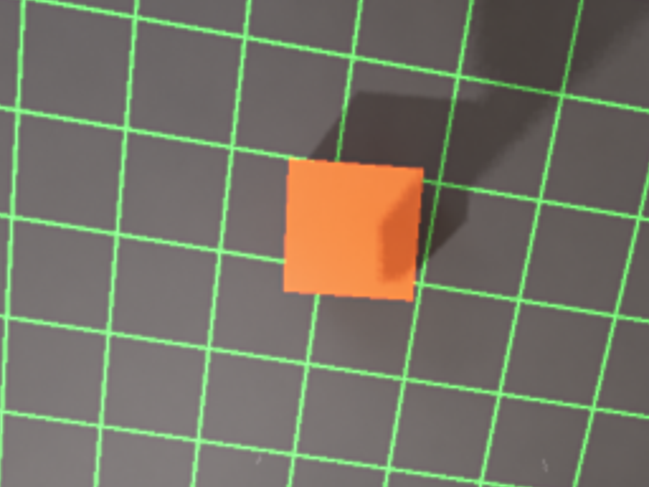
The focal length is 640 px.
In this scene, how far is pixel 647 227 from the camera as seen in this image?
0.179m

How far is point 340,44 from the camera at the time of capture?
7.20 inches

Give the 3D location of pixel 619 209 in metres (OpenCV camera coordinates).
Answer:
(0.087, -0.010, 0.179)

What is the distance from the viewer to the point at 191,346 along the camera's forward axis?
0.644 ft

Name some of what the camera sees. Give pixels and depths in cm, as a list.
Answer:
- block [351, 229]: 15.6 cm

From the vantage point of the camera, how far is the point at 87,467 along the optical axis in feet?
0.668

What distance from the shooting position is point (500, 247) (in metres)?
0.184

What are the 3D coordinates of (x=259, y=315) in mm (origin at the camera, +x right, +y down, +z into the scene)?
(-19, 22, 193)

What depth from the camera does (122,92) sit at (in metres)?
0.190

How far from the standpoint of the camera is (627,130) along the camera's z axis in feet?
0.581

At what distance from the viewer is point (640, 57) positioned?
0.175m
